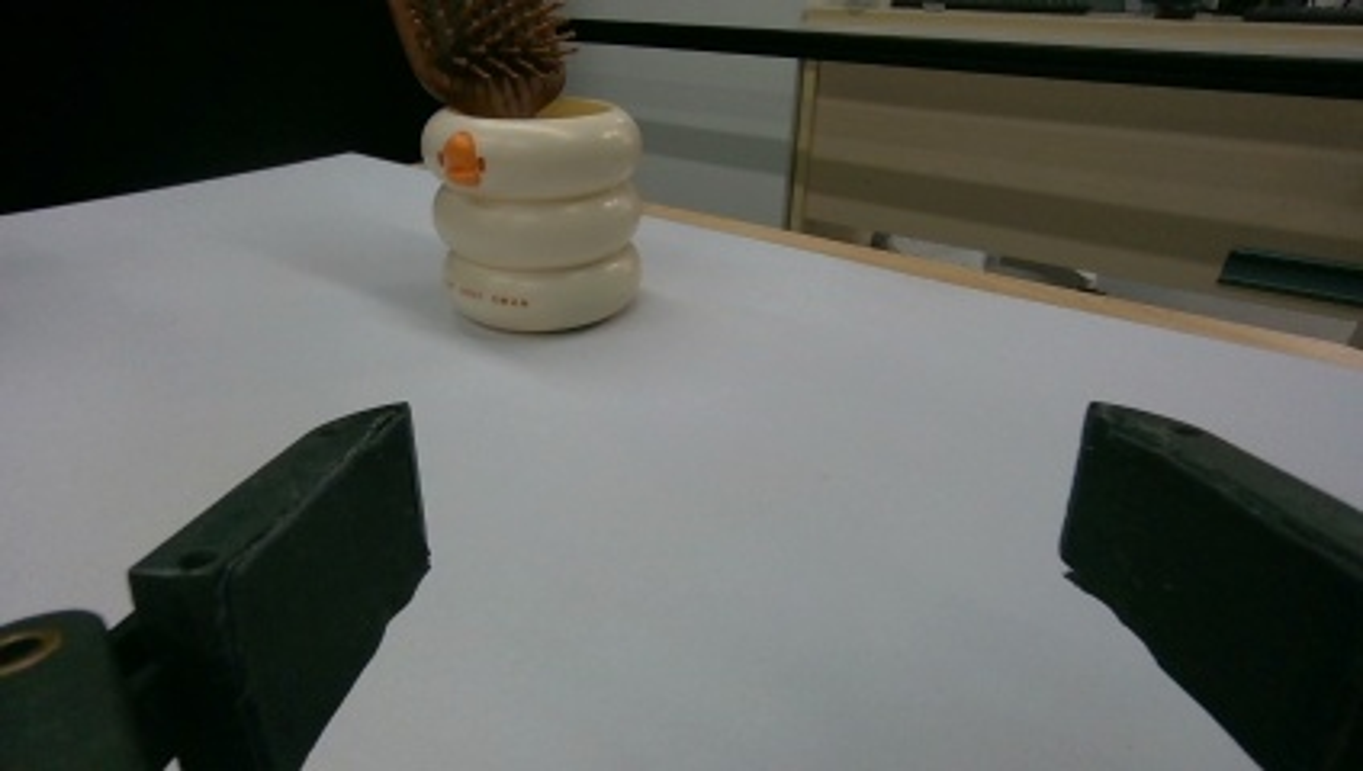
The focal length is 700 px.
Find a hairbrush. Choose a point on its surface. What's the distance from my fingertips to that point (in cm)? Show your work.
Where the fingertips would meet: pixel (734, 438), depth: about 11.2 cm
Hairbrush: pixel (483, 46), depth: about 31.9 cm
Forward = object depth - fingertip depth = 31.9 - 11.2 = 20.7 cm
Right of the fingertips: about -9.9 cm
Down from the fingertips: about -16.5 cm
Total distance = sqrt(forward^2 + right^2 + down^2) = sqrt(20.7^2 + (-9.9)^2 + (-16.5)^2) = 28.3 cm
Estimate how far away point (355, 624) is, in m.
0.08
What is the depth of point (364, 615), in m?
0.08
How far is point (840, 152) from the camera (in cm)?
147.2
